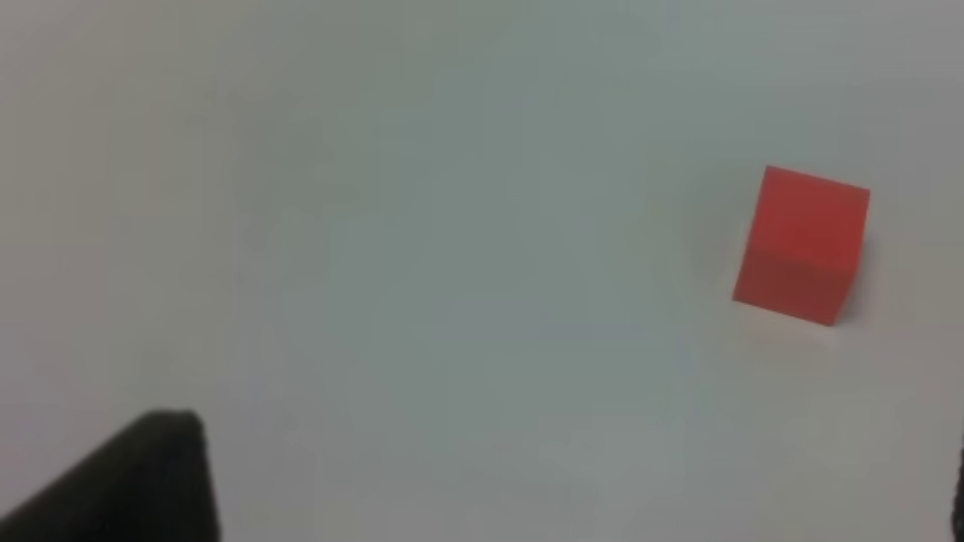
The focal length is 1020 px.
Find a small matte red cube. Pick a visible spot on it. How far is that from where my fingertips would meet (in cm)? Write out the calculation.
Where the fingertips would meet: at (563, 445), depth ~ 12.0 cm
Small matte red cube: at (805, 239), depth ~ 38.8 cm
Ahead = object depth - fingertip depth = 38.8 - 12.0 = 26.8 cm
Right of the fingertips ~ 9.7 cm
Down from the fingertips ~ -1.1 cm
Total distance = sqrt(ahead**2 + right**2 + down**2) = sqrt(26.8**2 + 9.7**2 + (-1.1)**2) = 28.5 cm
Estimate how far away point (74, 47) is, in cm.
50.2
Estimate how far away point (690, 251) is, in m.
0.433
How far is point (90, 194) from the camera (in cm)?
44.6
